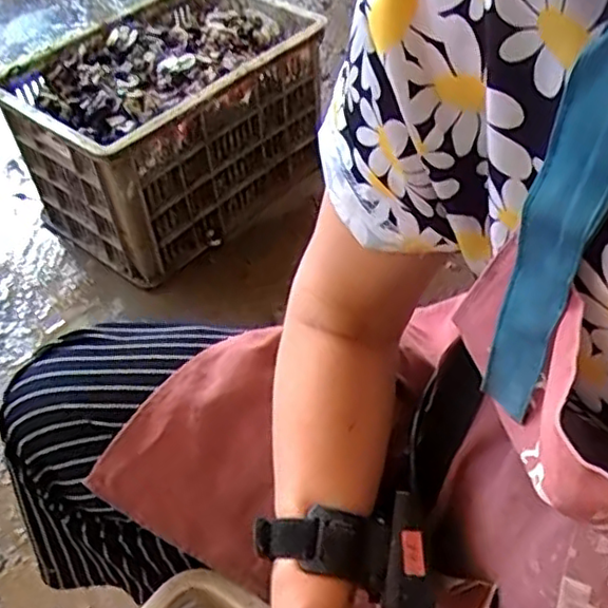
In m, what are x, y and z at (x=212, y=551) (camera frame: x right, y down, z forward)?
(-0.064, 0.175, 0.487)

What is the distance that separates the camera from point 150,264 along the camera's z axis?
1127 mm

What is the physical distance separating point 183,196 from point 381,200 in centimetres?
82.8

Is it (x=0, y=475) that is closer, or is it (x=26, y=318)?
(x=0, y=475)

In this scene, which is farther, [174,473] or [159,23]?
[159,23]

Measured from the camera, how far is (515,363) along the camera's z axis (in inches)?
11.50

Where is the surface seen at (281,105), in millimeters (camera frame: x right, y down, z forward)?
(-39, -344, 1208)

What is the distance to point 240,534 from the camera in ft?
1.562

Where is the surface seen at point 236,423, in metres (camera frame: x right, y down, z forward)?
(-0.046, 0.082, 0.473)

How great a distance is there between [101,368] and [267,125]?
79.5 cm

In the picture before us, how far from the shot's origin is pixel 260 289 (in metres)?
1.240

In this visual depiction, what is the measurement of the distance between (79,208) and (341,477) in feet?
2.988

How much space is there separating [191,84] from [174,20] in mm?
251

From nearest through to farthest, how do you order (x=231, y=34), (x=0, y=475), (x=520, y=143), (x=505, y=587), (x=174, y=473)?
(x=520, y=143), (x=505, y=587), (x=174, y=473), (x=0, y=475), (x=231, y=34)

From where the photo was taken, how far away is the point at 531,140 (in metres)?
0.254

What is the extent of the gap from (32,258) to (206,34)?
0.505m

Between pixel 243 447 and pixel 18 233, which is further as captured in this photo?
pixel 18 233

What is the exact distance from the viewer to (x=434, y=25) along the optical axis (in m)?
0.263

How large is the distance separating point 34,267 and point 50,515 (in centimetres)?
77.4

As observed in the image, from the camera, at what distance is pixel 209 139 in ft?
3.623

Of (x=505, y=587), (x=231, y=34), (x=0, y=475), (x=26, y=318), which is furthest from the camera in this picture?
(x=231, y=34)

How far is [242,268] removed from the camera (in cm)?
123.6

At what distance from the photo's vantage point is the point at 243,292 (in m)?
1.224
